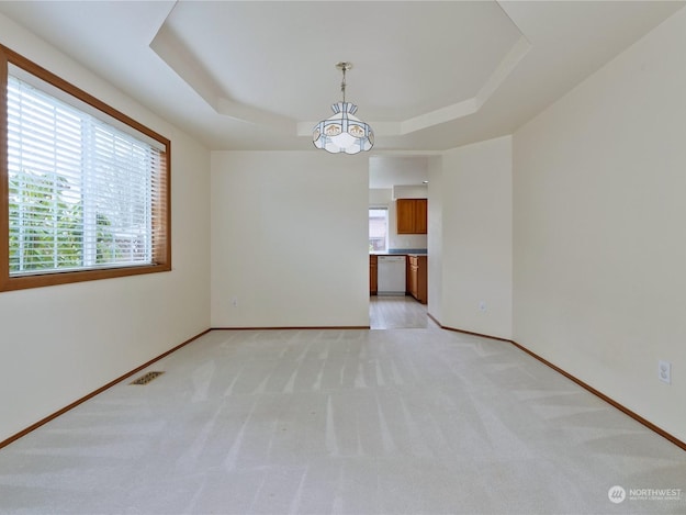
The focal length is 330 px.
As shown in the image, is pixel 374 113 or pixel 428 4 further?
pixel 374 113

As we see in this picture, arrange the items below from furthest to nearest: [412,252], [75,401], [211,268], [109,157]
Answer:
[412,252]
[211,268]
[109,157]
[75,401]

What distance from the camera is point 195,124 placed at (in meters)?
3.36

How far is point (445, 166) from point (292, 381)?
126 inches

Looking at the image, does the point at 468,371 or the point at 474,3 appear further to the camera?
the point at 468,371

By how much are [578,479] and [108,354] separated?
302 cm

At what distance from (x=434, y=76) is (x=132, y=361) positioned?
3.42m

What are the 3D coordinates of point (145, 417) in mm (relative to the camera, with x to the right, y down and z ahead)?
(-1216, 986, 2031)

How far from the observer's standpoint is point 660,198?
187 cm

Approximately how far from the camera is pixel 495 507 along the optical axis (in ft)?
4.34

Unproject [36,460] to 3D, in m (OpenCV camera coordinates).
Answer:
(-1.51, 1.00, 1.62)

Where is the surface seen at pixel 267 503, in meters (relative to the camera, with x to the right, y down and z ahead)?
(-0.31, 1.00, 1.35)

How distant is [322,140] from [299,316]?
248 centimetres

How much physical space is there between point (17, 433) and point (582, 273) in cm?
380

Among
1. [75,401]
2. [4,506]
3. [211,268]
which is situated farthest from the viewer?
[211,268]

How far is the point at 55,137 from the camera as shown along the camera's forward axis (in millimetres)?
2086

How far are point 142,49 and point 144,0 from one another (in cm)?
48

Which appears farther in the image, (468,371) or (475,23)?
(468,371)

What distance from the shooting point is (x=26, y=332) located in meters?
1.88

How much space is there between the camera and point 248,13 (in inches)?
75.7

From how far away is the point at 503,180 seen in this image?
3750mm

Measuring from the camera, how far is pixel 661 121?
6.13ft

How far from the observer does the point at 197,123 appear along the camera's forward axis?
333cm
